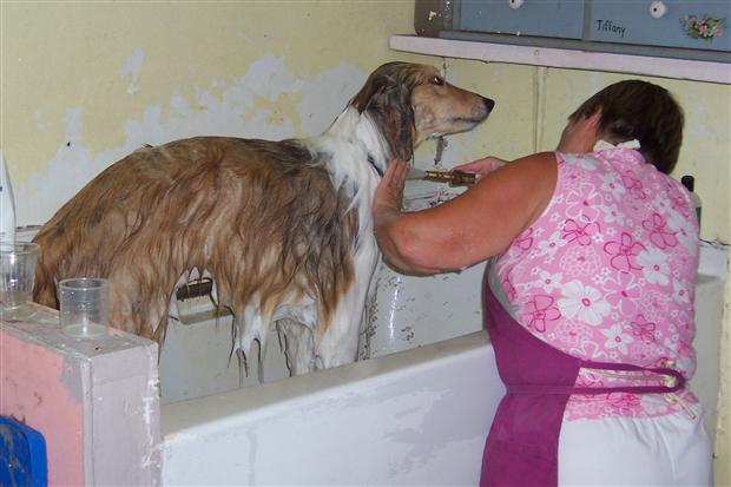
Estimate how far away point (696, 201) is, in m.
2.648
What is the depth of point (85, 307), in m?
1.573
